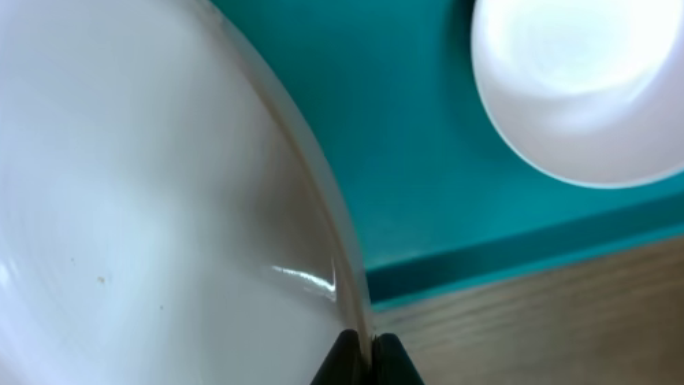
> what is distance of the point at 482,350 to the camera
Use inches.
9.9 inches
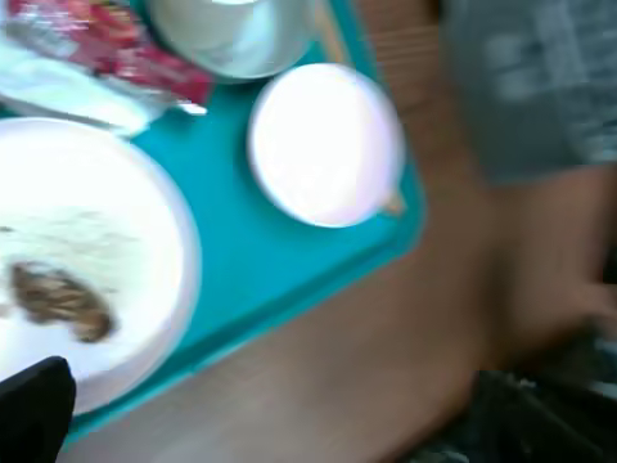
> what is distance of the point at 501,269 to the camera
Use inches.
17.8 inches
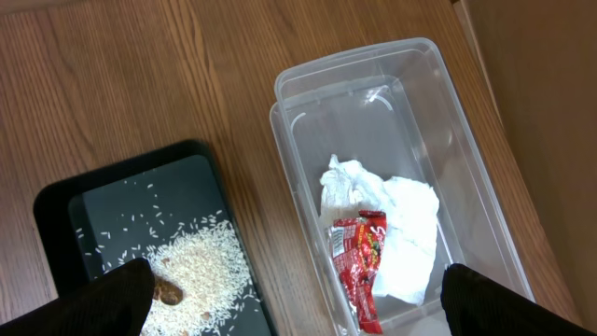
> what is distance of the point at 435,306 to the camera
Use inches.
15.4 inches
